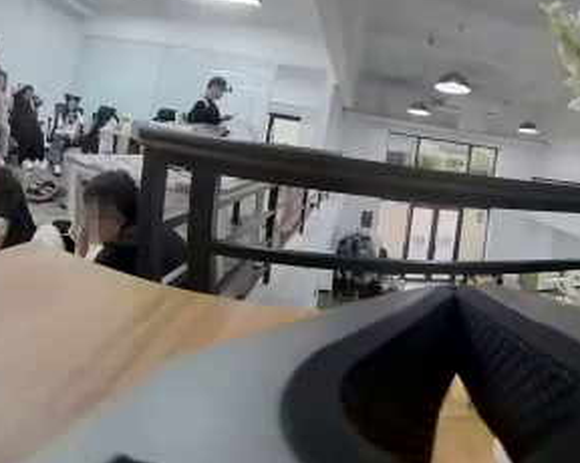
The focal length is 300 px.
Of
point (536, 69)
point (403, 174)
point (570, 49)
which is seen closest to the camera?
point (570, 49)

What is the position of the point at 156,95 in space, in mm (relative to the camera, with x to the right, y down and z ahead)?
(-2440, -2119, 5240)

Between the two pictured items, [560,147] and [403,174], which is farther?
[560,147]

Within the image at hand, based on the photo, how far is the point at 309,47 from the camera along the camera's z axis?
4.598 meters

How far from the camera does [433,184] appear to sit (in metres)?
0.639

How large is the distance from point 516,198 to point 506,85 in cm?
593.4

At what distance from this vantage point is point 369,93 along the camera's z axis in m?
5.306

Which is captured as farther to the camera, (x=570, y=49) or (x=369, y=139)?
(x=369, y=139)

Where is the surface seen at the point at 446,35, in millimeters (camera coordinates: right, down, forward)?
(2426, -3338, 3969)

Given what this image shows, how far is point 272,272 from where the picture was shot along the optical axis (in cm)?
227.6

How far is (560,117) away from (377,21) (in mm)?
4396

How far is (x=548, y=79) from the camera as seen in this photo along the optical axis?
3.914m

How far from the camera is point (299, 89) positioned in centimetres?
497.8

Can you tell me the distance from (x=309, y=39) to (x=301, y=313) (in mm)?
5129

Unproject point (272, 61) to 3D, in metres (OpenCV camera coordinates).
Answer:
(-0.469, -2.737, 4.796)

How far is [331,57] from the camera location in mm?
3471

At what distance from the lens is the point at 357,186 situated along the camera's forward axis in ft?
2.233

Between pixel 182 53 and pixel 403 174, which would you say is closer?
pixel 403 174

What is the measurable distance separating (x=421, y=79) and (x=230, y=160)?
5.648 m

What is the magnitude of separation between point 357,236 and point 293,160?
17.521 feet

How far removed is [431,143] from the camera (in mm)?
5256

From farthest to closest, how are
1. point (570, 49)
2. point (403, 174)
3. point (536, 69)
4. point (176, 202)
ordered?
point (536, 69)
point (176, 202)
point (403, 174)
point (570, 49)

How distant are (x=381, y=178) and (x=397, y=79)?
5505 millimetres
